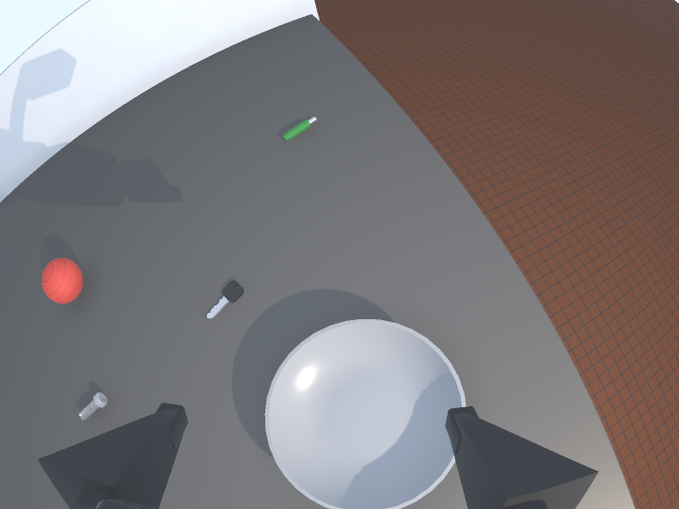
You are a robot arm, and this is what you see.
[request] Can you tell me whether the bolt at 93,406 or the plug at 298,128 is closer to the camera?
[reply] That's the bolt.
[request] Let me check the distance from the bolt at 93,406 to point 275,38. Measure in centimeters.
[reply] Estimated: 60.1 centimeters.
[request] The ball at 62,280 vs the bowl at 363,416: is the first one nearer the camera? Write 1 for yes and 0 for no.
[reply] 0
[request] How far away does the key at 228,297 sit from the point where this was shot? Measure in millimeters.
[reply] 315 millimeters, roughly.
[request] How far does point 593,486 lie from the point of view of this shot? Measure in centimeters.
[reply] Estimated at 18.5 centimeters.
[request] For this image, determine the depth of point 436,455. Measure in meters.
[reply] That's 0.214 meters.
